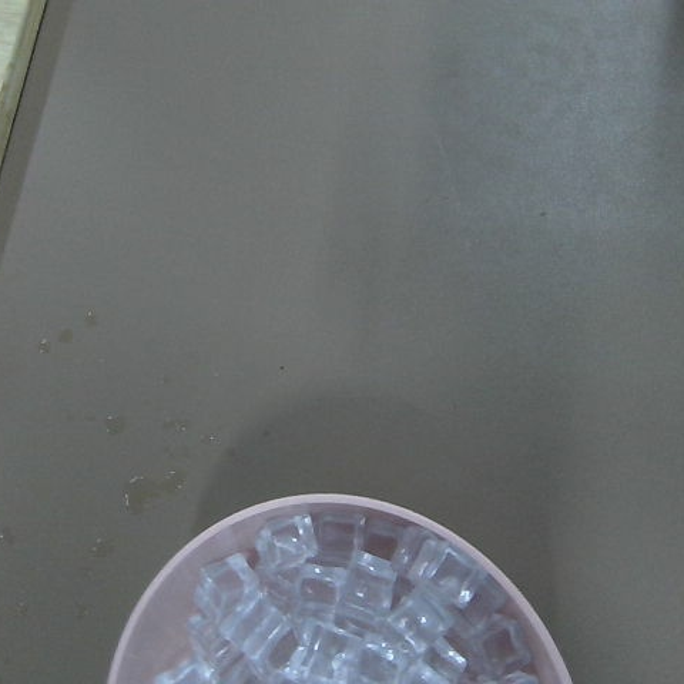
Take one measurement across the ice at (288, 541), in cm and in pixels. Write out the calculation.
Actual size: about 2.8 cm
Endpoints: (256, 549), (314, 535)
Size in the image = sqrt((314 - 256)^2 + (549 - 535)^2) = 60 px
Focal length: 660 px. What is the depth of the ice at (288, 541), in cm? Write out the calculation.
Depth = focal length * actual size / size in the image = 660 * 2.8 / 60 = 30.8 cm
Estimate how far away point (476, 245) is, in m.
0.375
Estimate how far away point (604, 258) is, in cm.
36.0
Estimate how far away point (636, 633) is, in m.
0.331
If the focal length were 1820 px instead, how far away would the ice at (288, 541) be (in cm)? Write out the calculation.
Depth = focal length * actual size / size in the image = 1820 * 2.8 / 60 = 84.9 cm
